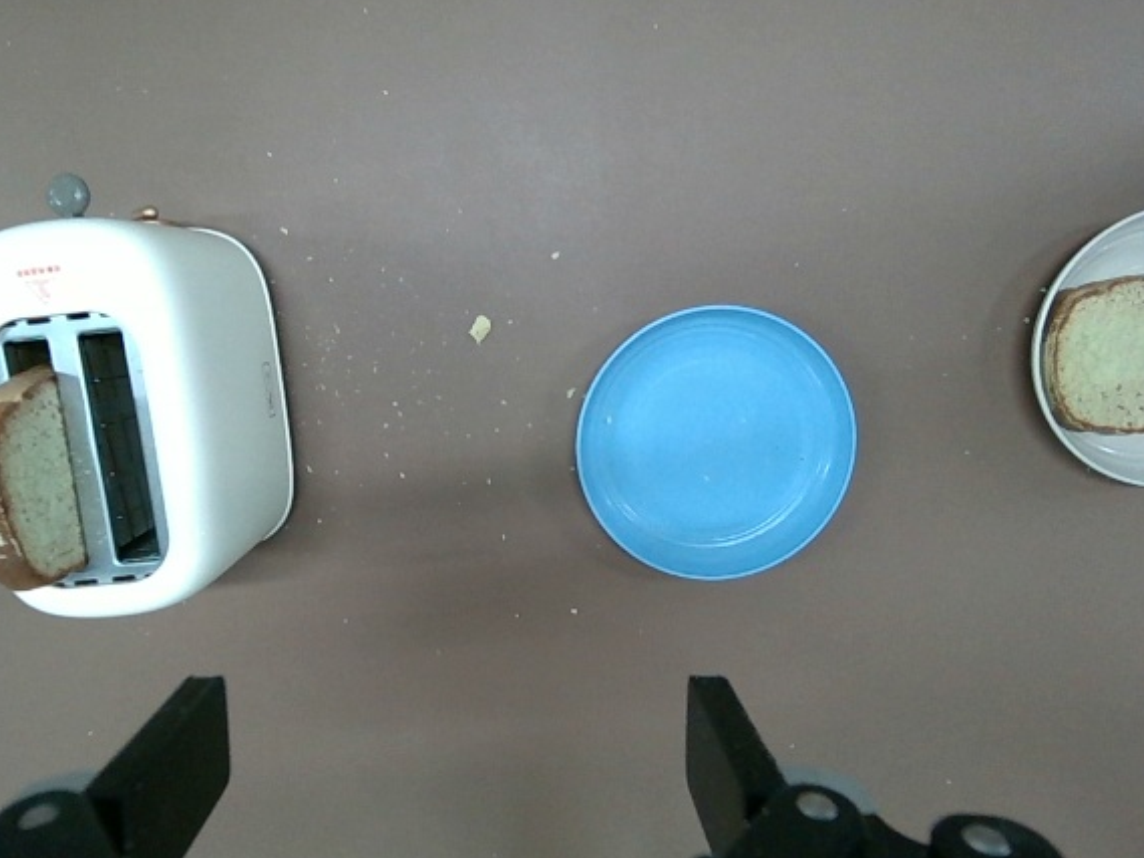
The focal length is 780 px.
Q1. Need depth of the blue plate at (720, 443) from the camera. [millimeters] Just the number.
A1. 568

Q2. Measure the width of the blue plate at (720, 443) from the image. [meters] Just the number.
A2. 0.200

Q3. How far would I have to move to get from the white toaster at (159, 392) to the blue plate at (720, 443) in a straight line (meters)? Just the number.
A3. 0.376

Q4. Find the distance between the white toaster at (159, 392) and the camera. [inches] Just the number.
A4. 16.3

